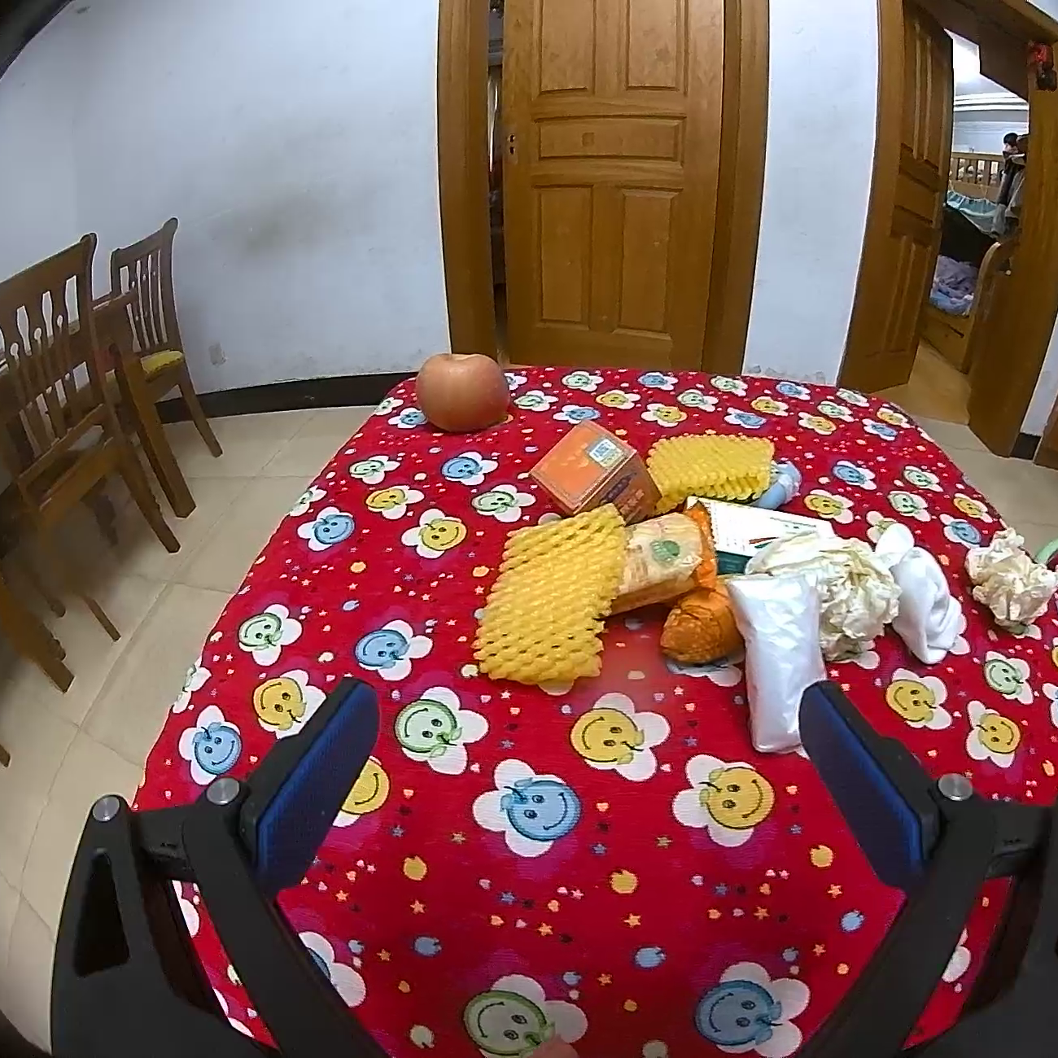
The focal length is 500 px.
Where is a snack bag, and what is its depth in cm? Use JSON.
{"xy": [663, 561], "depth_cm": 21.7}
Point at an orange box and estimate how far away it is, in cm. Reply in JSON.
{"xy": [594, 472], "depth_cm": 24.5}
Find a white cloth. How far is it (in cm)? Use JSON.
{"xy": [928, 602], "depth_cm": 19.6}
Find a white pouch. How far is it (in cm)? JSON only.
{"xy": [777, 663], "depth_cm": 17.1}
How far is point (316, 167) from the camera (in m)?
1.120
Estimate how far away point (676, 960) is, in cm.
11.8
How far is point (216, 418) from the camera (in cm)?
174.3
